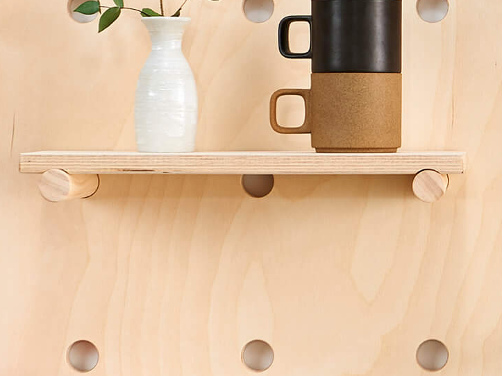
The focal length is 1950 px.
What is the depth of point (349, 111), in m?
1.662
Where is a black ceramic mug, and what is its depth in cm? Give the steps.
Position in the image: (349, 34)
Opposite edges: (280, 35), (399, 34)
Apparent size = √((399 - 280)² + (35 - 34)²) = 119 px
Physical size ≈ 10.2 cm
Distance = focal length × physical size / apparent size = 1950 × 10.2 / 119 = 167.1 cm
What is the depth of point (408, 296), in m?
1.765
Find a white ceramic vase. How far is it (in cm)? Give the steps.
Position in the image: (166, 91)
Opposite edges: (164, 16), (166, 152)
Apparent size = √((166 - 164)² + (152 - 16)²) = 136 px
Physical size ≈ 11.8 cm
Distance = focal length × physical size / apparent size = 1950 × 11.8 / 136 = 169.2 cm
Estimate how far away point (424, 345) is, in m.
1.771
